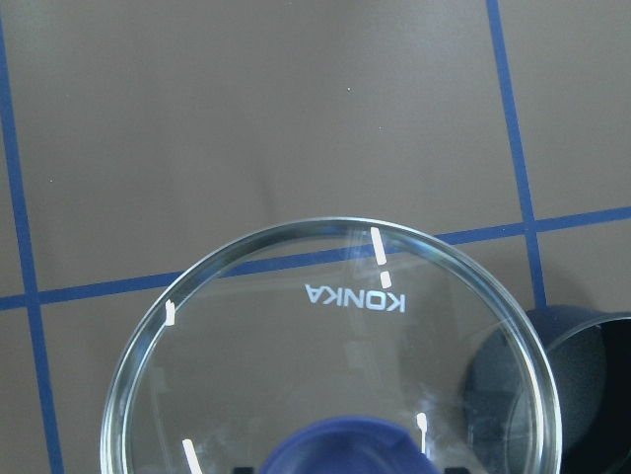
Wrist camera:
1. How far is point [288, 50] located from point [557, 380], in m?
Approximately 0.342m
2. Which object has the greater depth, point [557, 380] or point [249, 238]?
Point [557, 380]
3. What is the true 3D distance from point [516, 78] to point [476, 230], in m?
Approximately 0.130m
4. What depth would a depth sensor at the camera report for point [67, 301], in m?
Approximately 0.365m
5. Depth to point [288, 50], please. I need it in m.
Approximately 0.382m
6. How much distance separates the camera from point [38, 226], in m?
Approximately 0.365m
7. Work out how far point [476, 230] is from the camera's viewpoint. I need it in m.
Approximately 0.393m
